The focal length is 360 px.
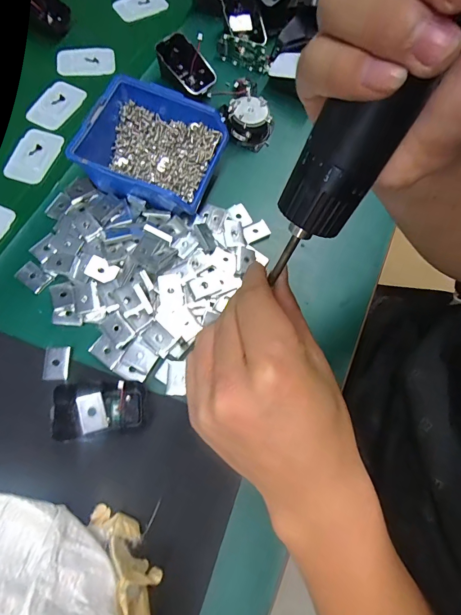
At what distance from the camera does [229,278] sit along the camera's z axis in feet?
1.142

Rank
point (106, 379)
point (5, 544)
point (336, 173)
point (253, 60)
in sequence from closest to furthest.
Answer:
point (336, 173) → point (5, 544) → point (106, 379) → point (253, 60)

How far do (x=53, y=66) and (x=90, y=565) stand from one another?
1.735 ft

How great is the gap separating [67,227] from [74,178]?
0.191 ft

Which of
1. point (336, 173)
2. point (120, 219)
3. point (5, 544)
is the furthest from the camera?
point (120, 219)

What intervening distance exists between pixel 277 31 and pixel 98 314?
1.408 ft

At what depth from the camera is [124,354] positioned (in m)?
0.316

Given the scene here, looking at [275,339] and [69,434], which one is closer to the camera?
[275,339]

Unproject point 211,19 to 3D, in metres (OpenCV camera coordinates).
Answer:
(-0.025, -0.387, 0.479)

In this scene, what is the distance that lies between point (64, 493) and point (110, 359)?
10.7cm

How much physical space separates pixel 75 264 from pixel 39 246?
42mm

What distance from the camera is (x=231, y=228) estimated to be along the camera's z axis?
1.182 feet

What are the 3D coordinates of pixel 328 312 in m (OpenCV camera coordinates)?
(0.099, 0.005, 0.358)

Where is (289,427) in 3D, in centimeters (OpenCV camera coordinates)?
(2.5, 5.1, 15.3)

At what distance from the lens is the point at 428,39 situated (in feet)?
0.350

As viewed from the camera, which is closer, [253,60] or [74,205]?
[74,205]

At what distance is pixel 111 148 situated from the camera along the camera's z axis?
0.370m

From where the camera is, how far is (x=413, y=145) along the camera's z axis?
15.6 cm

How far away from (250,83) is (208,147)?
0.138 meters

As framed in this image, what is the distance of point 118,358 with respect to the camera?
0.316 metres

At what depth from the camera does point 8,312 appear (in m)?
0.325

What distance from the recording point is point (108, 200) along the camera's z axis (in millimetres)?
352

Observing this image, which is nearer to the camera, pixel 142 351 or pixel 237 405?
pixel 237 405
